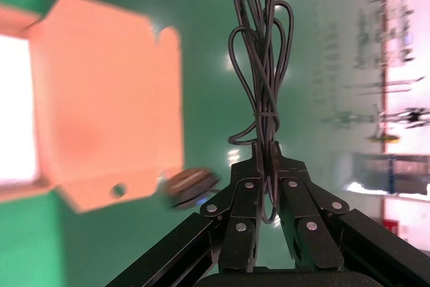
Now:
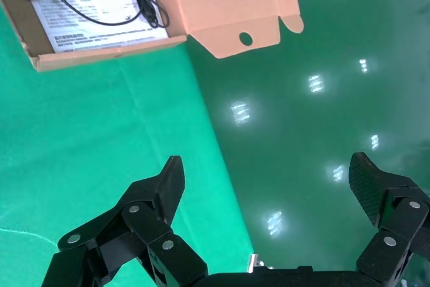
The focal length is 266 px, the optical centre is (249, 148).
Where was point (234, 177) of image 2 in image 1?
out of view
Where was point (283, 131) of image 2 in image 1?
hidden
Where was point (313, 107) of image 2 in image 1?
hidden
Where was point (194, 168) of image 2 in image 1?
out of view
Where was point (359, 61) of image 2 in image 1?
hidden
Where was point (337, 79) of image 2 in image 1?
hidden
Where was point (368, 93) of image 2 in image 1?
hidden
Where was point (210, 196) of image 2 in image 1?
out of view
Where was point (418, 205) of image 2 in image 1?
on the gripper
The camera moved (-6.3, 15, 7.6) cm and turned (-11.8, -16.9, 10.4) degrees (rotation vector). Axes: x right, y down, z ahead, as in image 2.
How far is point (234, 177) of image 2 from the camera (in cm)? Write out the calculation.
Same point in image 1: out of view, so can't triangulate
Estimated depth: about 48.5 cm
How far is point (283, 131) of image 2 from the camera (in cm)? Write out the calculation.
Same point in image 1: hidden, so can't triangulate
Estimated depth: about 56.2 cm
